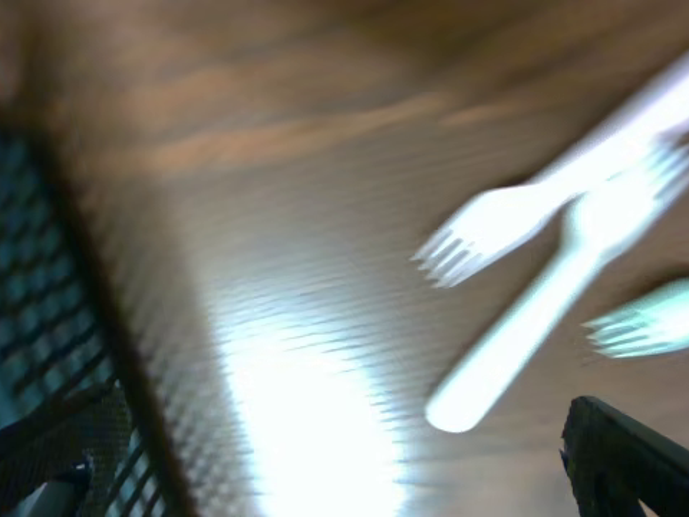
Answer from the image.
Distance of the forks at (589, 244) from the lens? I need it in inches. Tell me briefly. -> Approximately 8.4 inches.
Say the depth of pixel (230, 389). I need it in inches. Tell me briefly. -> 9.2 inches.
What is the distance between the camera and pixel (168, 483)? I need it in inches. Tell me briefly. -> Around 9.5 inches.
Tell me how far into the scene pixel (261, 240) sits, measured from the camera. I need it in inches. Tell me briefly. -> Depth: 8.5 inches.
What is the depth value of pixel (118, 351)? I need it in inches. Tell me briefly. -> Looks like 8.8 inches.
